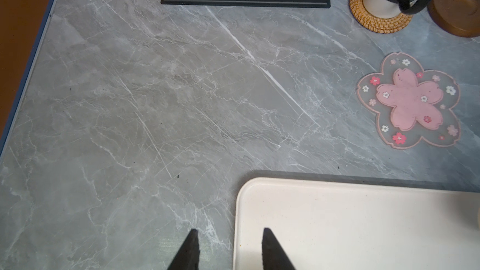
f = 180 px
Q1. How far away from the fingertips is the pink blossom coaster at pixel (411,95)? (Unit: mm)
A1. 364 mm.

Q2. Are the gripper fingertips closer than 600 mm to the rattan coaster at pixel (384,25)? (yes/no)
A2. Yes.

